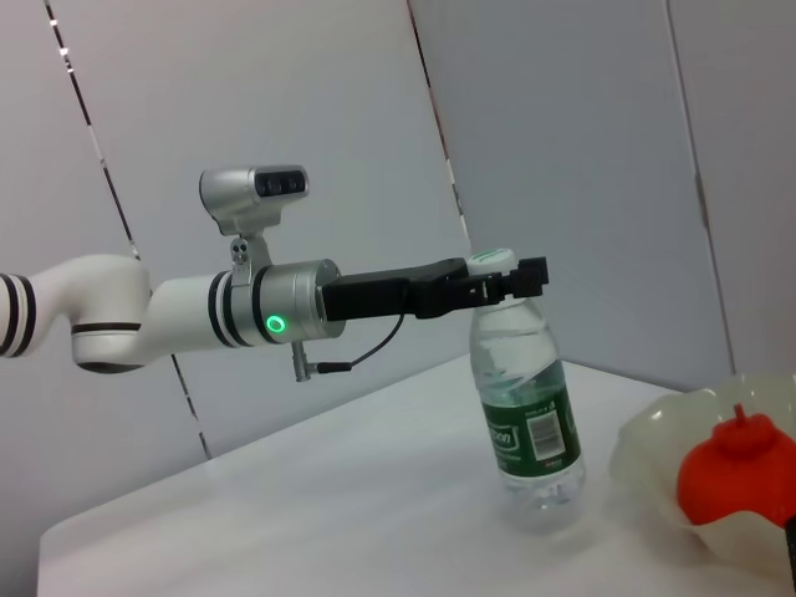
What does the bottle measure across? Use a full sentence.
Measured across, the bottle comes to 0.06 meters.
How far is the fruit plate from where the picture was taken? Use a full sentence.
The camera is separated from the fruit plate by 0.58 meters.
What depth would a depth sensor at the camera report for the bottle? Use a full sentence.
Seen from the camera, the bottle lies at a depth of 0.51 meters.
